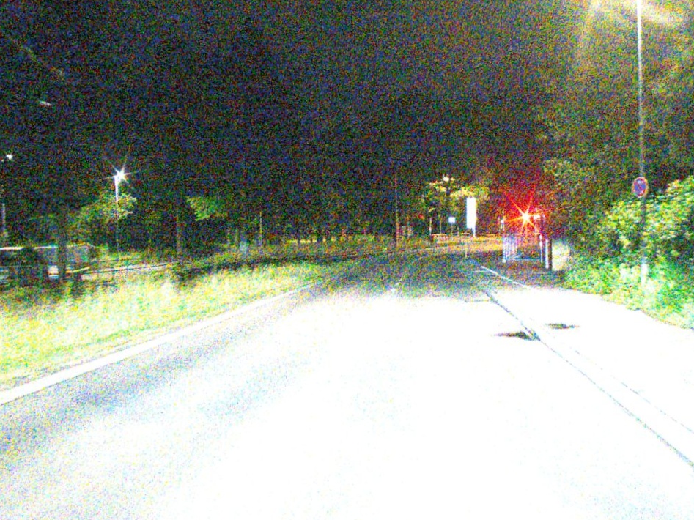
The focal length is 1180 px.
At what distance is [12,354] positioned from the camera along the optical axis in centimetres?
1442

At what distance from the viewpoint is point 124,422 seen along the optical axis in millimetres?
10610

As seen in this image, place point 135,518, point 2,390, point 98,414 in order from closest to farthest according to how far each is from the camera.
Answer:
point 135,518 → point 98,414 → point 2,390

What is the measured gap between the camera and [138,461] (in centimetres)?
874

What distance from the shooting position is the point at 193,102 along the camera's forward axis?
71.0m

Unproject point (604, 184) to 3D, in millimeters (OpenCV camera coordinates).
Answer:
(8359, -2325, 37902)

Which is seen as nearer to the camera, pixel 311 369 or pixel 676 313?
pixel 311 369

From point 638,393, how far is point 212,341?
9.51 metres

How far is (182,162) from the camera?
232ft

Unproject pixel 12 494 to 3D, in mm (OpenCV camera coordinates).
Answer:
(-2077, 1399, 7648)

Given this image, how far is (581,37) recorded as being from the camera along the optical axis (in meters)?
38.2

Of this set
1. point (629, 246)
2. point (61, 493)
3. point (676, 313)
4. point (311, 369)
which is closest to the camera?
point (61, 493)

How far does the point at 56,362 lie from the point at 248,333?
21.7ft

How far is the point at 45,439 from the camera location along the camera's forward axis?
383 inches

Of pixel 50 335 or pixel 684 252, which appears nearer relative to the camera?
pixel 50 335

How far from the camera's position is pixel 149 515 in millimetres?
6903

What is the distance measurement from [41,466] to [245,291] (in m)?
24.1

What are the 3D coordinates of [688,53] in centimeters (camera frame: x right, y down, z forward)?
(527, -305, 1787)

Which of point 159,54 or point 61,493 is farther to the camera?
point 159,54

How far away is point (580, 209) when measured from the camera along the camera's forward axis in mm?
38794

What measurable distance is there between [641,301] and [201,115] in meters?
49.4

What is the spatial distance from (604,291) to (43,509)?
25401mm

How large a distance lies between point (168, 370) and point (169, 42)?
6062 cm
